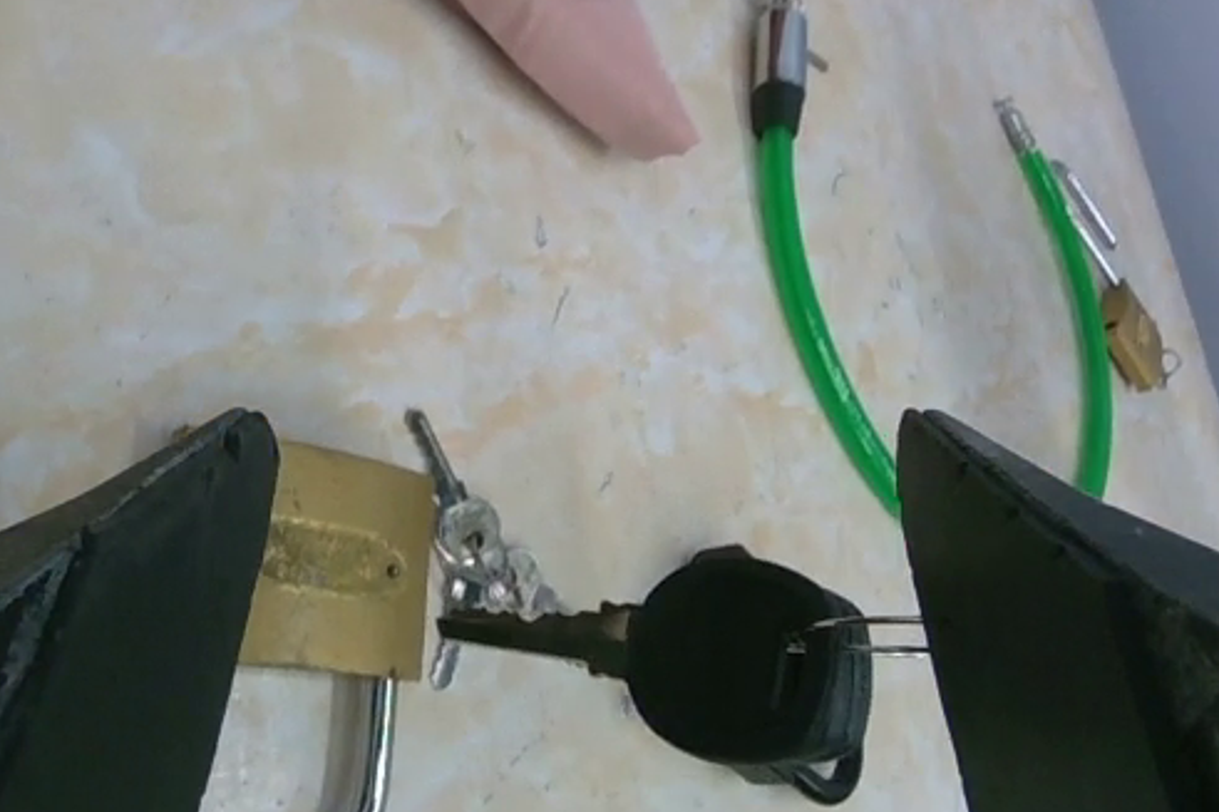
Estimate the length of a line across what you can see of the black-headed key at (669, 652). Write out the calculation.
True size ≈ 2.7 cm
Endpoints: (641, 715), (715, 550)
Size in the image = √((715 − 641)² + (715 − 550)²) = 181 px
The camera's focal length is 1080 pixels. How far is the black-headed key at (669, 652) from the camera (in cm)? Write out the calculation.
Depth = focal length × true size / size in the image = 1080 × 2.7 / 181 = 16.1 cm
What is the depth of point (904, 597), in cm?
41.6
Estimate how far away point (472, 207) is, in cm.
33.0
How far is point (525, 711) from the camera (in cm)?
28.6
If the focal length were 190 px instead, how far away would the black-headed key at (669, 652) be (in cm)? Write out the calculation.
Depth = focal length × true size / size in the image = 190 × 2.7 / 181 = 2.8 cm
